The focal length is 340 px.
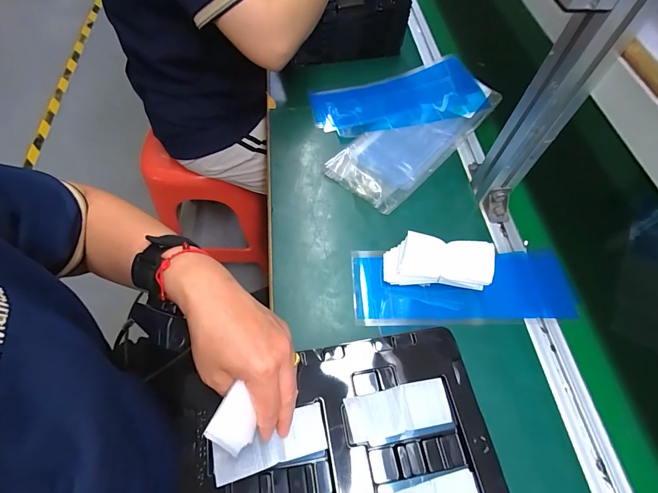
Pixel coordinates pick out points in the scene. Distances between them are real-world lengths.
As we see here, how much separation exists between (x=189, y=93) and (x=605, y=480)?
0.806 m

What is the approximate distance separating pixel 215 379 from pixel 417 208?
339mm

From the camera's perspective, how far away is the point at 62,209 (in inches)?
11.95

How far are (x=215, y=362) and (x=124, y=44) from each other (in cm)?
61.6

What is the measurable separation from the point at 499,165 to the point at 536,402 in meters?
0.277

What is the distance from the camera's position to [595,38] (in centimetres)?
29.3

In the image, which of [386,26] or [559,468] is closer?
[559,468]

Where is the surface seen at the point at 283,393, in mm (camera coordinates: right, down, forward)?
(-37, 120, 278)

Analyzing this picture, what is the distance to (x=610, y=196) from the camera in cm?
64.5

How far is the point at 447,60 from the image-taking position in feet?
1.968

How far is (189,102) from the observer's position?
2.165ft

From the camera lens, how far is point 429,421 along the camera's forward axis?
0.318 metres

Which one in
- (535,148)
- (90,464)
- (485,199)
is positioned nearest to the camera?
(90,464)

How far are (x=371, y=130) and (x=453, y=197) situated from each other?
0.545ft

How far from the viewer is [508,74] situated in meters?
0.958

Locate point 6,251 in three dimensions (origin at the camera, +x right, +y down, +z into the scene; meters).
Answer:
(-0.215, 0.004, 0.227)

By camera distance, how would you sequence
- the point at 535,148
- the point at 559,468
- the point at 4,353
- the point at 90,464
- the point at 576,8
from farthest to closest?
the point at 535,148 > the point at 559,468 > the point at 576,8 > the point at 90,464 > the point at 4,353

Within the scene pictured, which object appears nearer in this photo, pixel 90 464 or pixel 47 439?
pixel 47 439

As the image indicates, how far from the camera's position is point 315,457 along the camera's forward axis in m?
0.306

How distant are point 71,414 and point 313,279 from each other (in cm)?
25.7

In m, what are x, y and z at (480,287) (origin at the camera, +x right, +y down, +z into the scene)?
(0.177, 0.048, 0.398)

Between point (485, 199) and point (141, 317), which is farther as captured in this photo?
point (485, 199)

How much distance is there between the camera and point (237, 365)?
258mm
